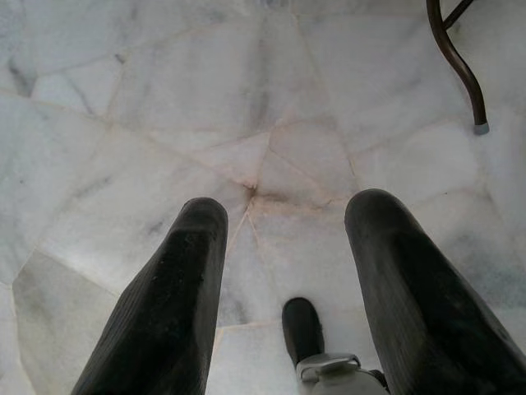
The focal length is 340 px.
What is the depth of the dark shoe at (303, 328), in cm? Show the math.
Real size: about 7.0 cm
Opposite edges: (284, 335), (320, 323)
Size in the image = sqrt((320 - 284)^2 + (335 - 323)^2) = 38 px
Depth = focal length * real size / size in the image = 340 * 7.0 / 38 = 62.6 cm
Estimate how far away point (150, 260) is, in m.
0.068
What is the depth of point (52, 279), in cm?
68.1
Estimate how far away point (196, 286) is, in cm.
6.1
